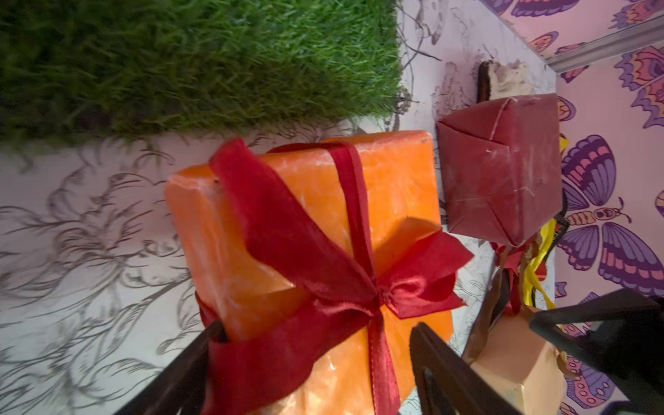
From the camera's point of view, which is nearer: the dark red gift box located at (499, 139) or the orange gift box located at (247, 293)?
The orange gift box is in front.
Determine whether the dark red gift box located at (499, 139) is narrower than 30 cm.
Yes
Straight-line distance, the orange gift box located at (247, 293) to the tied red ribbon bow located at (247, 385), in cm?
Close to 2.5 cm.
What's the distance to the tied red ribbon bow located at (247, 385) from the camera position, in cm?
7.0 cm from the camera.
